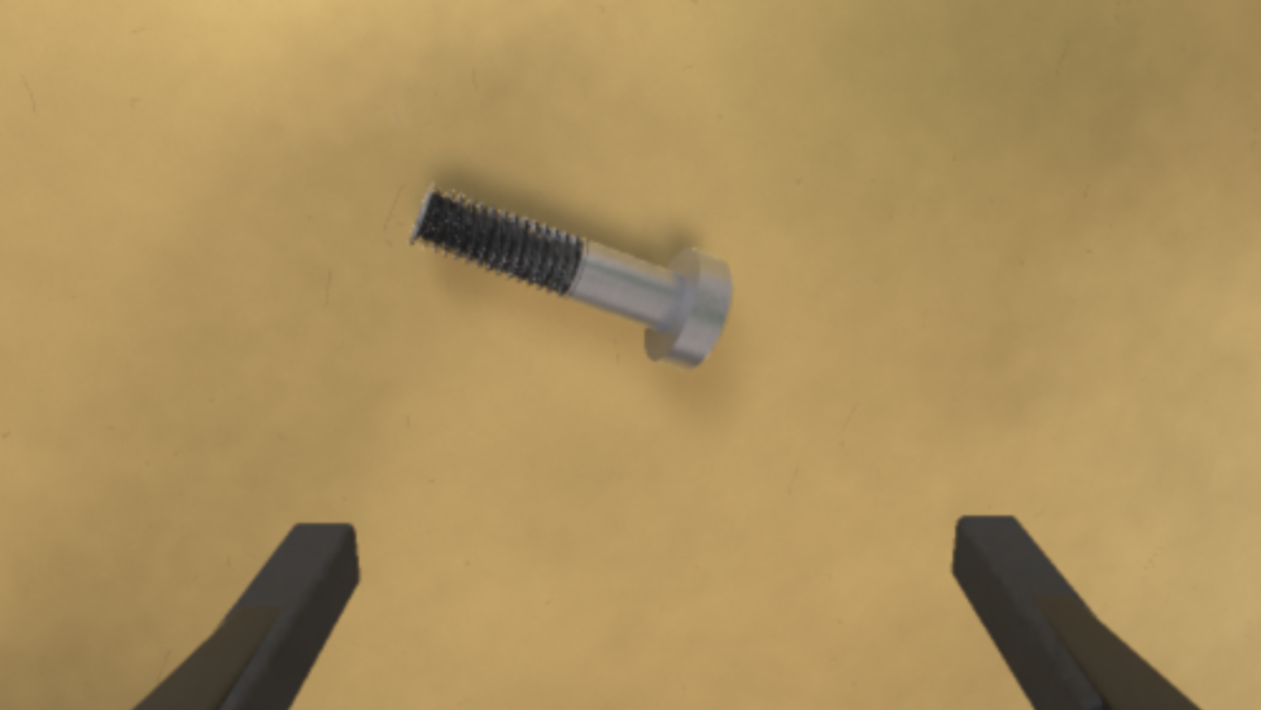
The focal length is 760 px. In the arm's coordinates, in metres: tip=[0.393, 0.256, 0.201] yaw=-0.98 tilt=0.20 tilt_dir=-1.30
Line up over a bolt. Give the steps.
Bolt: pixel (590, 274)
Going straight down, the gripper lands at: (578, 291)
Error right in the image ≈ 0.003 m
Error up in the image ≈ 0.005 m
Image right, in the arm's axes = (cos(yaw), sin(yaw)) = (cos(-0.98), sin(-0.98)) = (0.557, -0.830)
Image up, in the arm's axes = (-sin(yaw), cos(yaw)) = (0.830, 0.557)
Move = error right × image right + error up × image up = 0.003 × (0.557, -0.830) + 0.005 × (0.830, 0.557) = (0.006, 0.000) m
New position = tip + move = (0.393, 0.256) + (0.006, 0.000) = (0.399, 0.256) m
Length of the move = √(0.006² + 0.000²) = 0.006 m
Lined up before moving (within 0.02 m)? 0.006 < 0.02, so yes
